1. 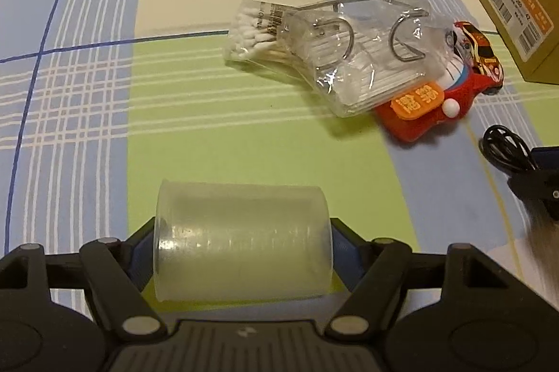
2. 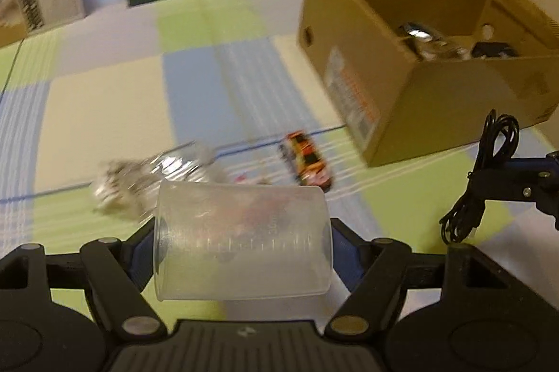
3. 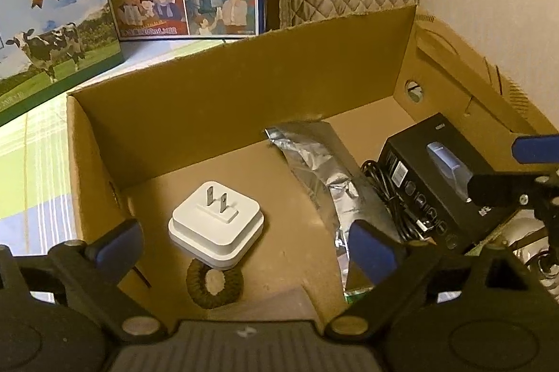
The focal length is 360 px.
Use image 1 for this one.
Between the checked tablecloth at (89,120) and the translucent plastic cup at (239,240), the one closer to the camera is the translucent plastic cup.
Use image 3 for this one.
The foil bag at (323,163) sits 27.9cm from the camera.
